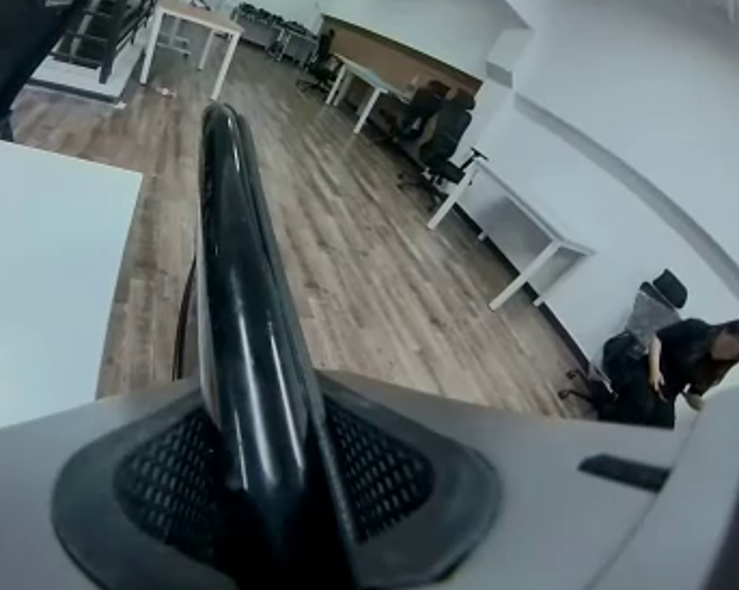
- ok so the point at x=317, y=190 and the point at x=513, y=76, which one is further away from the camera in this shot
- the point at x=513, y=76
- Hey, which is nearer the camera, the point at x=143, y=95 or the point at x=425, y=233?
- the point at x=143, y=95
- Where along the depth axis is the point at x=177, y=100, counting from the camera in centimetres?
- ~207 cm
